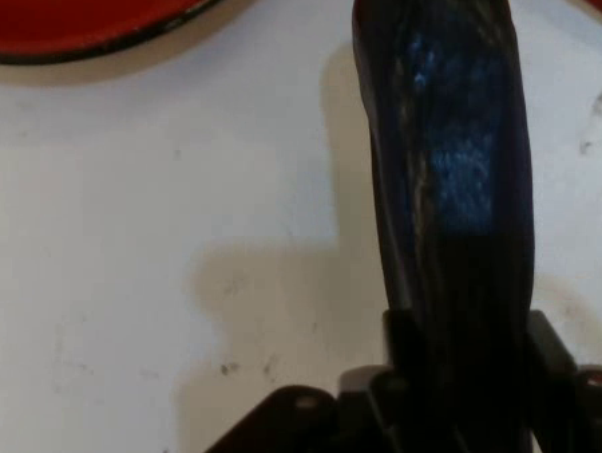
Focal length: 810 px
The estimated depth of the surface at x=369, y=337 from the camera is 11.8 inches.
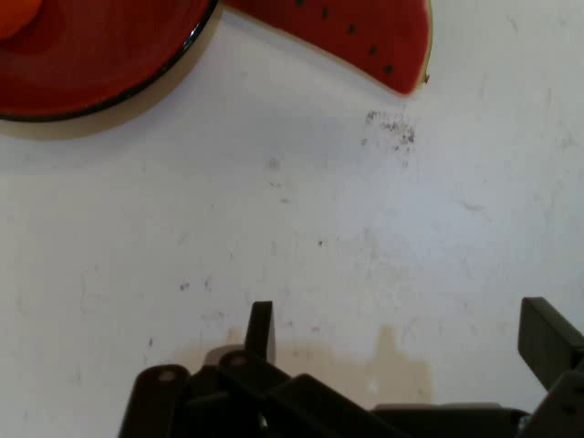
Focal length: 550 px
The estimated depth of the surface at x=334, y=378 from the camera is 13.9 inches.
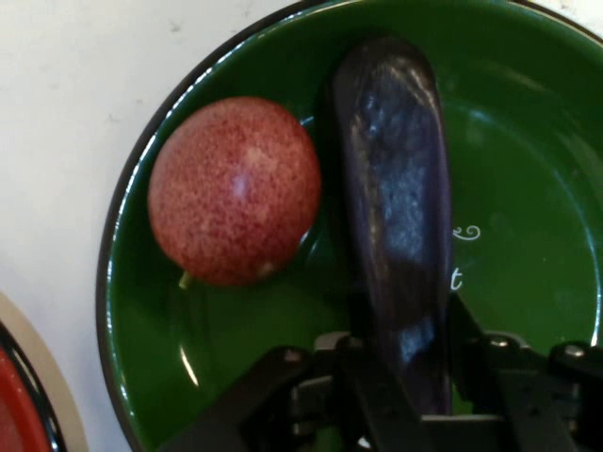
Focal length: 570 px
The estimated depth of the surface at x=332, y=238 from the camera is 9.1 inches.
